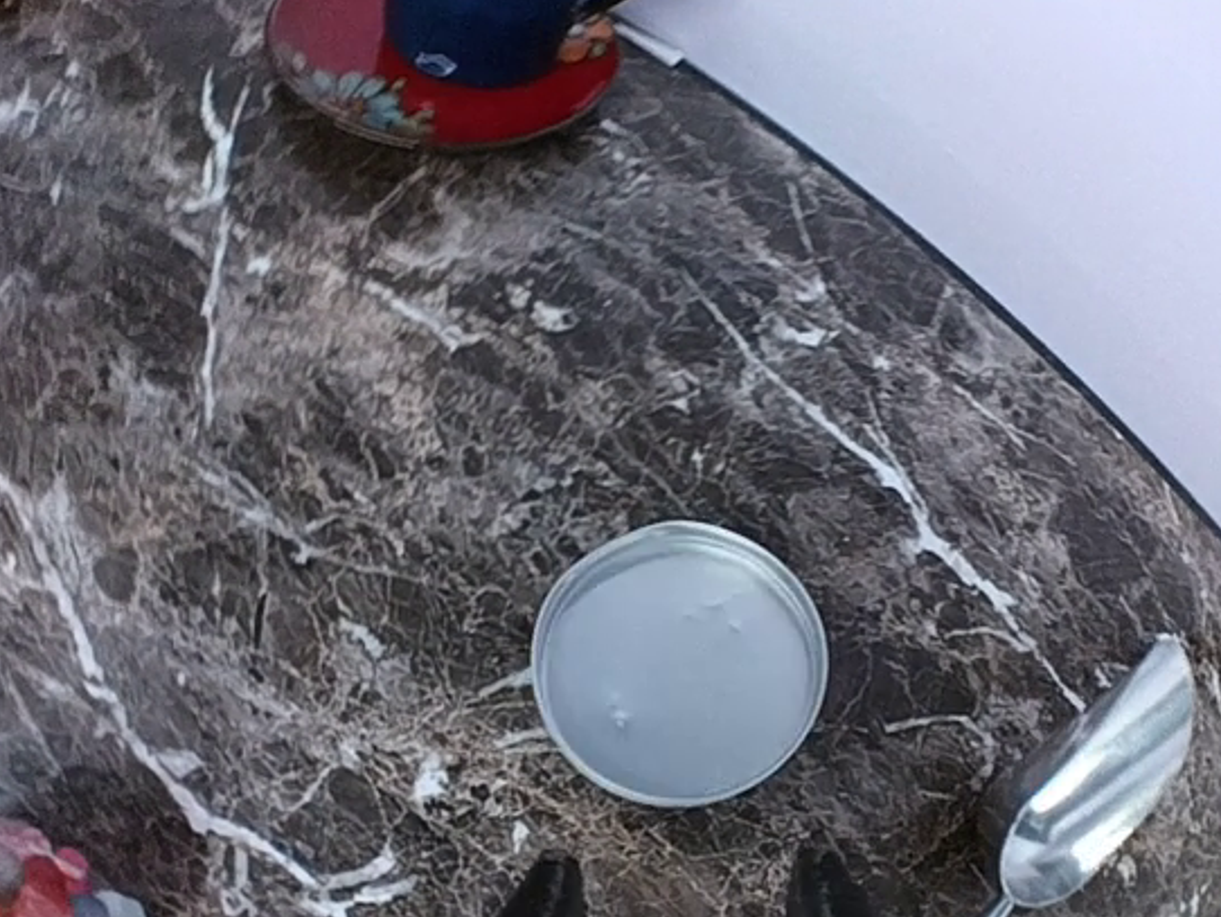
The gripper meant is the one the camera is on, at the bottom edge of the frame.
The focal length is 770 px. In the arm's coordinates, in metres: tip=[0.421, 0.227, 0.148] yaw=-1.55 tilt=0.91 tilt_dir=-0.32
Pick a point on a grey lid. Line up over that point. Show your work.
Grey lid: at (676, 659)
Going straight down, the gripper lands at: (509, 831)
Offset right in the picture ~ 0.048 m
Offset up in the picture ~ 0.055 m
Picture right, in the arm's axes = (cos(yaw), sin(yaw)) = (cos(-1.55), sin(-1.55)) = (0.021, -1.000)
Picture up, in the arm's axes = (-sin(yaw), cos(yaw)) = (1.000, 0.021)
Move = offset right * picture right + offset up * picture up = 0.048 * (0.021, -1.000) + 0.055 * (1.000, 0.021) = (0.056, -0.047) m
New position = tip + move = (0.421, 0.227) + (0.056, -0.047) = (0.477, 0.180) m
Length of the move = sqrt(0.056**2 + (-0.047)**2) = 0.073 m
Already lined up (within 0.02 m)? 0.073 >= 0.02, so no
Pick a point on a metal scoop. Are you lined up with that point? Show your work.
Metal scoop: at (1089, 787)
Going straight down, the gripper lands at: (509, 831)
Offset right in the picture ~ 0.192 m
Offset up in the picture ~ 0.005 m
Picture right, in the arm's axes = (cos(yaw), sin(yaw)) = (cos(-1.55), sin(-1.55)) = (0.021, -1.000)
Picture up, in the arm's axes = (-sin(yaw), cos(yaw)) = (1.000, 0.021)
Move = offset right * picture right + offset up * picture up = 0.192 * (0.021, -1.000) + 0.005 * (1.000, 0.021) = (0.009, -0.192) m
New position = tip + move = (0.421, 0.227) + (0.009, -0.192) = (0.430, 0.035) m
Length of the move = sqrt(0.009**2 + (-0.192)**2) = 0.192 m
Lined up (within 0.02 m)? 0.192 >= 0.02, so no
